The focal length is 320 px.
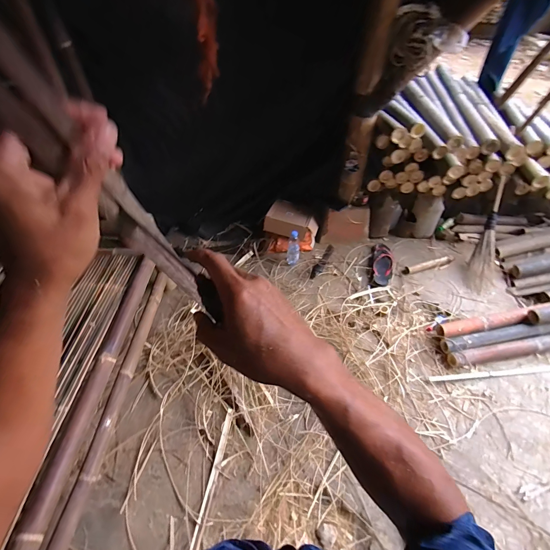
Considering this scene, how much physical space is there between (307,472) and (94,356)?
93.0 cm

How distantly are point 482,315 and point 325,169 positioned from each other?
3.887 feet

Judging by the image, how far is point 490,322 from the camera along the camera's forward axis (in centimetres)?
157.3

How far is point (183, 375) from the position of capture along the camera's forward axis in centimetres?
145.7

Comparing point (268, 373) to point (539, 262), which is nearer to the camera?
point (268, 373)

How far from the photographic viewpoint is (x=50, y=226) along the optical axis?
0.208 meters

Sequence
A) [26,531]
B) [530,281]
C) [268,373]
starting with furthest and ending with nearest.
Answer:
[530,281] → [26,531] → [268,373]

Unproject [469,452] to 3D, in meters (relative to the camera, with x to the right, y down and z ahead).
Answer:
(0.770, 0.705, 1.270)

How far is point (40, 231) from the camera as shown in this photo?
205mm

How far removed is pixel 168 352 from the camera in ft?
5.027

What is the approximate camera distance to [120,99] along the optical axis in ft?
5.462

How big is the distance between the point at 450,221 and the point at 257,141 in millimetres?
1273

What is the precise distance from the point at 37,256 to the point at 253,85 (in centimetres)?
187.4

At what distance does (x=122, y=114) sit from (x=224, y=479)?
181.2 cm

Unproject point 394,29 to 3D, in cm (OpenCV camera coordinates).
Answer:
(47.0, -96.3, 125.5)

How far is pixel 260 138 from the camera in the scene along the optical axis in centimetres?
190.9

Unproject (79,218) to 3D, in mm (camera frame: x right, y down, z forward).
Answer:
(-133, -39, 217)

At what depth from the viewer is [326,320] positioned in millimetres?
1654

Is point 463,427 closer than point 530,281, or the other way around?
point 463,427

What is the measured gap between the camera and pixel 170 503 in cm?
117.4

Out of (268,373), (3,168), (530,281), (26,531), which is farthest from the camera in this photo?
(530,281)

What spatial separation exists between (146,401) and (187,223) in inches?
42.63

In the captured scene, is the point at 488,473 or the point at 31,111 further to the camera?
the point at 488,473
